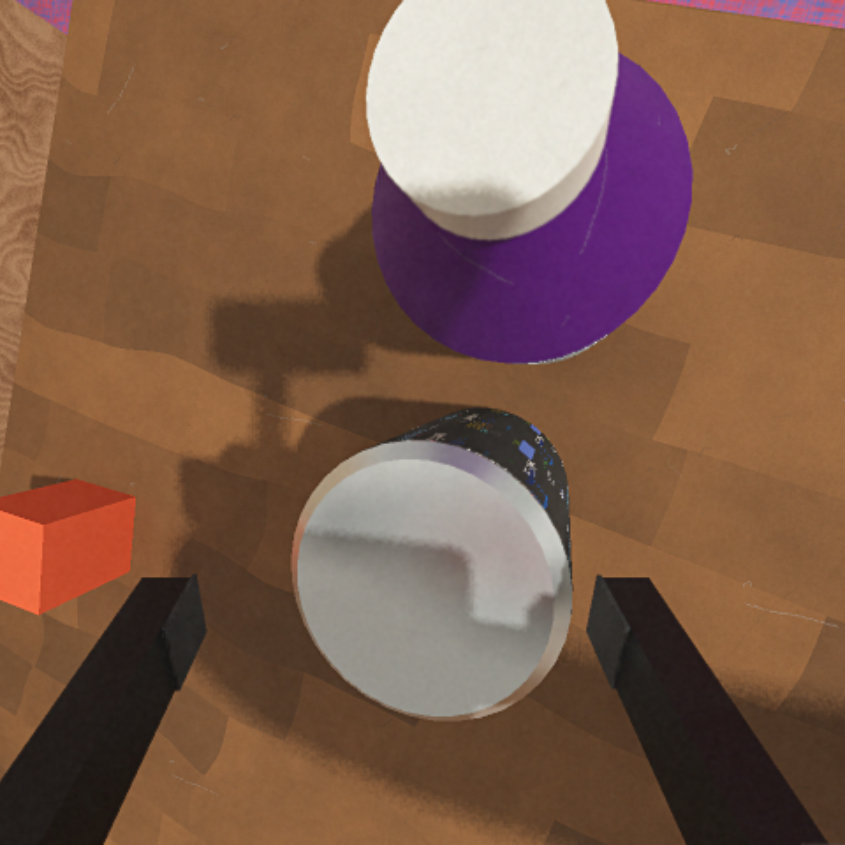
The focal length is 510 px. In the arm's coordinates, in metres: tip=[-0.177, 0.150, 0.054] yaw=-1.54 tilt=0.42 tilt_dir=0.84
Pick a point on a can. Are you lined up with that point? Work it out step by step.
Can: at (440, 565)
Spot straight below the gripper: (419, 572)
Gap right in the image ≈ 0.006 m
Gap up in the image ≈ 0.003 m
Image right, in the arm's axes = (cos(yaw), sin(yaw)) = (cos(-1.54), sin(-1.54)) = (0.031, -1.000)
Image up, in the arm's axes = (-sin(yaw), cos(yaw)) = (1.000, 0.031)
Move = gap right * image right + gap up * image up = 0.006 * (0.031, -1.000) + 0.003 * (1.000, 0.031) = (0.003, -0.006) m
Target = tip + move = (-0.177, 0.150) + (0.003, -0.006) = (-0.174, 0.144) m
Length of the move = sqrt(0.003^2 + (-0.006)^2) = 0.007 m
Lined up (within 0.02 m)? 0.007 < 0.02, so yes
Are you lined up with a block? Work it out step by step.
Block: at (51, 543)
Spot straight below the gripper: (419, 572)
Gap right in the image ≈ -0.198 m
Gap up in the image ≈ -0.035 m (measured parallel to the ground, though from here the point appears above the landing spot)
Image right, in the arm's axes = (cos(yaw), sin(yaw)) = (cos(-1.54), sin(-1.54)) = (0.031, -1.000)
Image up, in the arm's axes = (-sin(yaw), cos(yaw)) = (1.000, 0.031)
Move = gap right * image right + gap up * image up = -0.198 * (0.031, -1.000) + (-0.035) * (1.000, 0.031) = (-0.041, 0.197) m
Target = tip + move = (-0.177, 0.150) + (-0.041, 0.197) = (-0.218, 0.347) m
Length of the move = sqrt((-0.041)^2 + 0.197^2) = 0.201 m
Lined up (within 0.02 m)? 0.201 >= 0.02, so no
